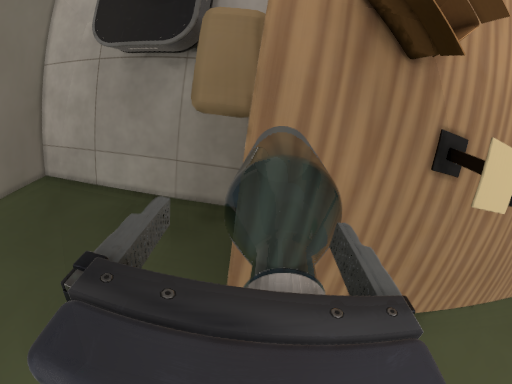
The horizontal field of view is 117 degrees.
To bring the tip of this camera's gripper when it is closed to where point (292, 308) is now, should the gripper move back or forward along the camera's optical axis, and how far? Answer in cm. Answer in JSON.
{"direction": "back", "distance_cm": 9.5}

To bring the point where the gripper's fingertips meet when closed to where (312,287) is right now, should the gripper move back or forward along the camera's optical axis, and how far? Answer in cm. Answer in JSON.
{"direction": "back", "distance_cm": 6.4}

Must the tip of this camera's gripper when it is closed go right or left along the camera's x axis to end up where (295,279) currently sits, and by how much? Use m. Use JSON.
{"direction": "right", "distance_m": 0.019}

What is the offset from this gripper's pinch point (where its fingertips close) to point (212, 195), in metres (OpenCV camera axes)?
(-0.216, -0.004, 1.079)

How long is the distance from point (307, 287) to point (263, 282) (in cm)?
1.9

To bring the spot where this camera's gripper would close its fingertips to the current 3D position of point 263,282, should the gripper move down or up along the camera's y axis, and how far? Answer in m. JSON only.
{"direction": "down", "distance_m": 0.017}

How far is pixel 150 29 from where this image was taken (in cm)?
74.1

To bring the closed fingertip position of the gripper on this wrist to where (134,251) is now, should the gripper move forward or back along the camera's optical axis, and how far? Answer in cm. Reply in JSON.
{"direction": "back", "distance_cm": 5.6}

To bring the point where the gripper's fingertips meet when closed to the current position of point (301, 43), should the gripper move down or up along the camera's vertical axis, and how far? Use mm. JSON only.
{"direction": "up", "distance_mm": 271}

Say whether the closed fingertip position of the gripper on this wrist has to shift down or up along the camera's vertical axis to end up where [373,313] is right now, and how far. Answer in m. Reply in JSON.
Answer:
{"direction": "down", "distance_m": 0.018}

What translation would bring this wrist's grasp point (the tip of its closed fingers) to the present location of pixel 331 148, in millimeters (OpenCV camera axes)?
(137, -99, 266)

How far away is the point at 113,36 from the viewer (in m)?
0.74

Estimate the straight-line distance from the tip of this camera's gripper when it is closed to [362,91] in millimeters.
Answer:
357

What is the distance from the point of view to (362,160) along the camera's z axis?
434 mm

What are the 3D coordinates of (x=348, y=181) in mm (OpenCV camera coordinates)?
(174, -20, 449)

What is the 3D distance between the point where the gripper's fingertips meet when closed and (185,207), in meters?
1.06

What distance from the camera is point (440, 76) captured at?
0.37m

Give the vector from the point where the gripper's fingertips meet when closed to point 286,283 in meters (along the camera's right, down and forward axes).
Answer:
(0.015, 0.016, -0.066)
